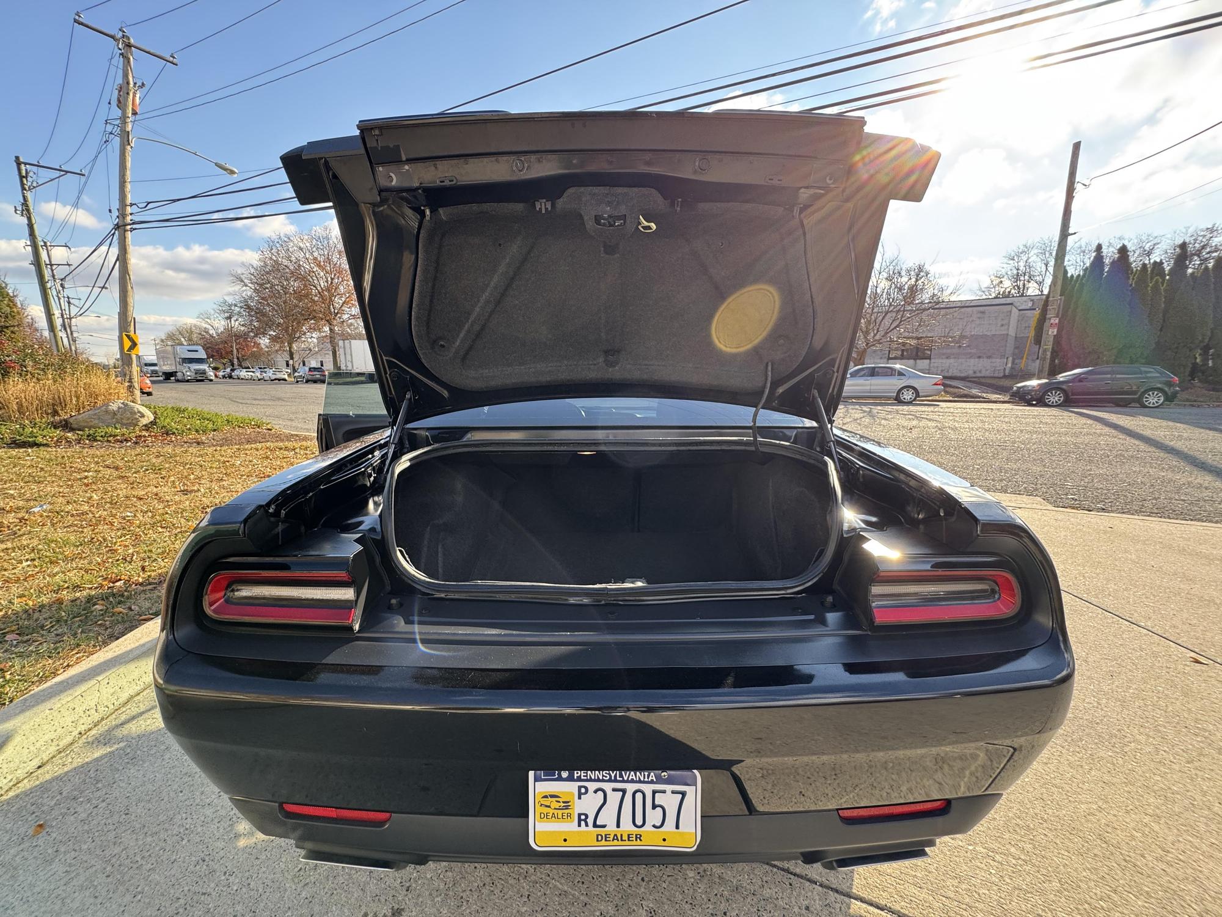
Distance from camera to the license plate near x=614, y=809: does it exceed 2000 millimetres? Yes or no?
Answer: no
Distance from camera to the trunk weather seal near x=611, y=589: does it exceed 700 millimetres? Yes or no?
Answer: yes
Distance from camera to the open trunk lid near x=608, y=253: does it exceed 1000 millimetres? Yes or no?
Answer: yes
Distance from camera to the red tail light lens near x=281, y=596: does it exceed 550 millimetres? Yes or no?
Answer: yes
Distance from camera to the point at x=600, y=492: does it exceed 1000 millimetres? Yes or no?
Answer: yes
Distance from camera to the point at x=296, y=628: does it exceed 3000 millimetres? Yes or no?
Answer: no
